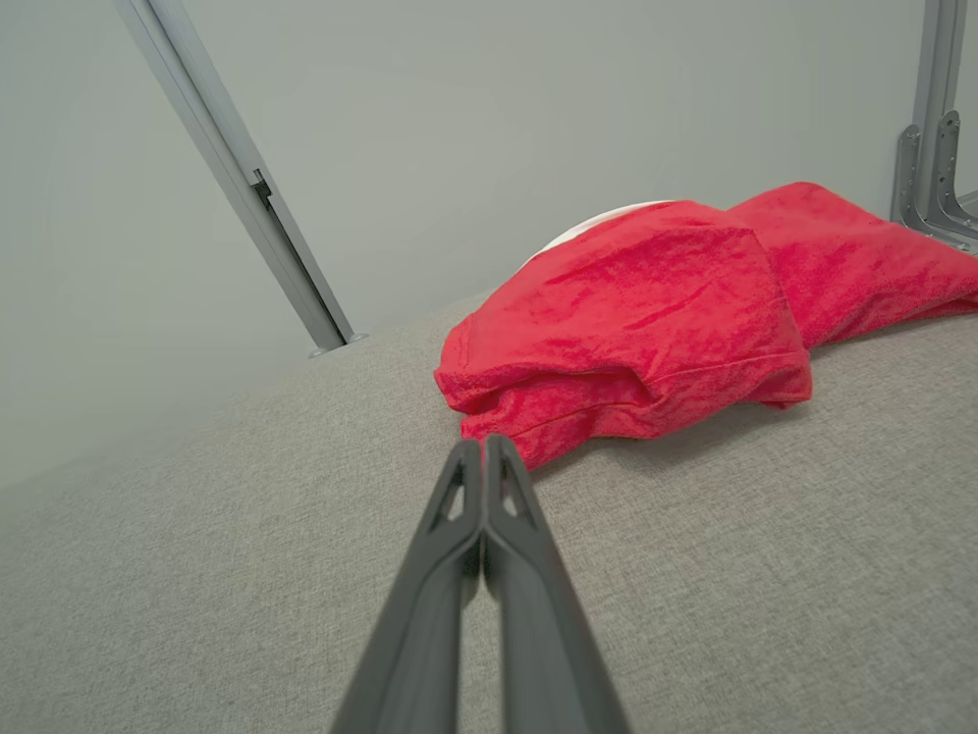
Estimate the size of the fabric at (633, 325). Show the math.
True size ≈ 27.7 cm
Opposite edges: (435, 374), (952, 249)
Apparent size = √((952 - 435)² + (374 - 249)²) = 532 px
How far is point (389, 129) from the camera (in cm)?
66.8
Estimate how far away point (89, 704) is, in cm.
21.5
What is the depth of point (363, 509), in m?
0.26
